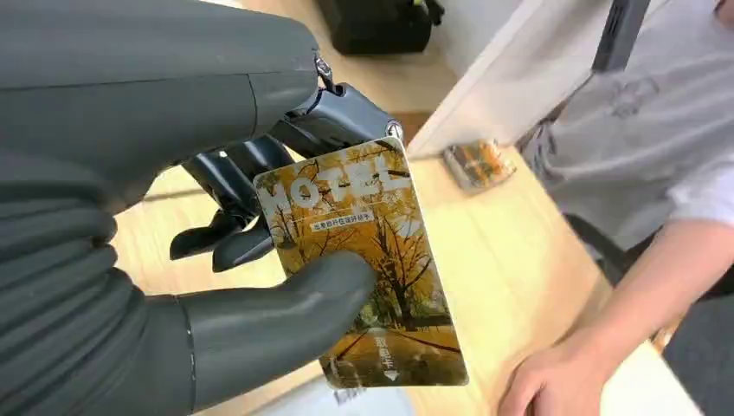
Query: Is pixel (254, 275) less than 700 mm away from where the picture was taken? Answer in JSON.
Result: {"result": true}
Query: What's the distance to pixel (263, 275) from the camera position, in millimeters? Answer in JSON.
Result: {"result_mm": 281}
Query: Please estimate how far pixel (263, 275) lies from pixel (254, 275). Measure in millimeters. Answer in JSON.
Result: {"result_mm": 7}
